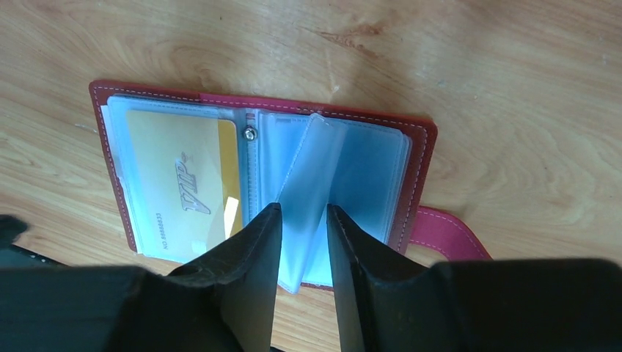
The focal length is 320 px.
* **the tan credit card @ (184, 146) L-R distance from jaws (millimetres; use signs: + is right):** -51
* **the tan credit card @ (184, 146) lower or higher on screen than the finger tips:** higher
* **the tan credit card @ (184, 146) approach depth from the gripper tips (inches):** 0.8
